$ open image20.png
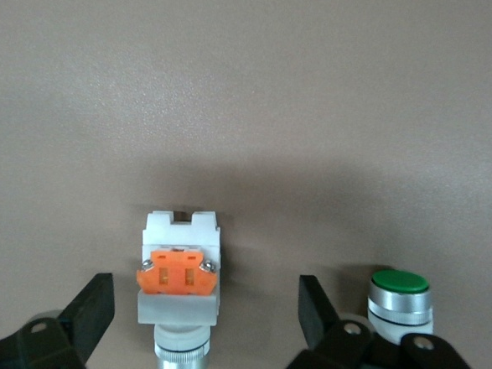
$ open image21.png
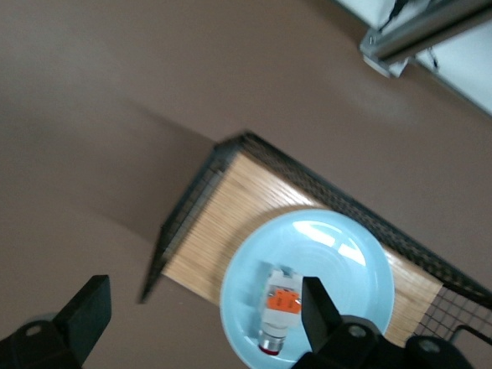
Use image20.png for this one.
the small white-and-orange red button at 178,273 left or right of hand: left
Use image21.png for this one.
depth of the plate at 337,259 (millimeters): 346
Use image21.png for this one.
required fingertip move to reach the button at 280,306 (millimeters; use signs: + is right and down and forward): [+64, +88, +154]
